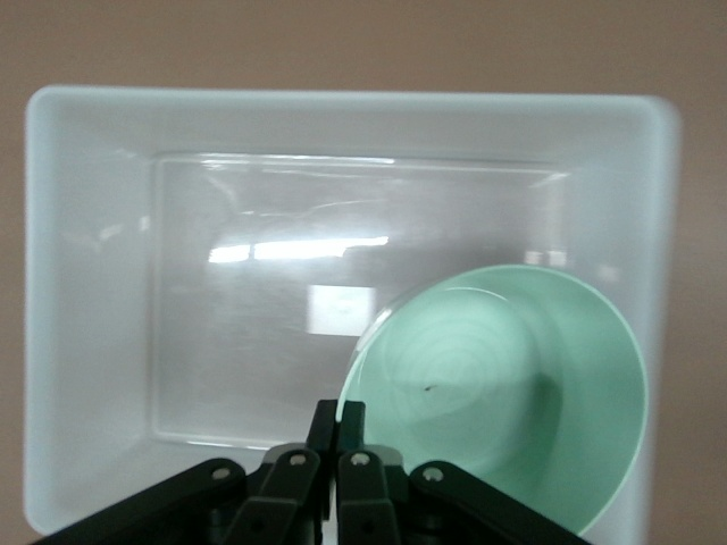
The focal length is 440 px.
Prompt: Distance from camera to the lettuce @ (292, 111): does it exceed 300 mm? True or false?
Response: no lettuce visible

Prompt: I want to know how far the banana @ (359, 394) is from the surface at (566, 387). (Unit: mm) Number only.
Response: not in the image

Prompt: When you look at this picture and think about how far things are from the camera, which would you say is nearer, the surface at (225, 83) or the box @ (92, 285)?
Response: box @ (92, 285)

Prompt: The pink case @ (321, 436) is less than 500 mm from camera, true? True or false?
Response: not visible

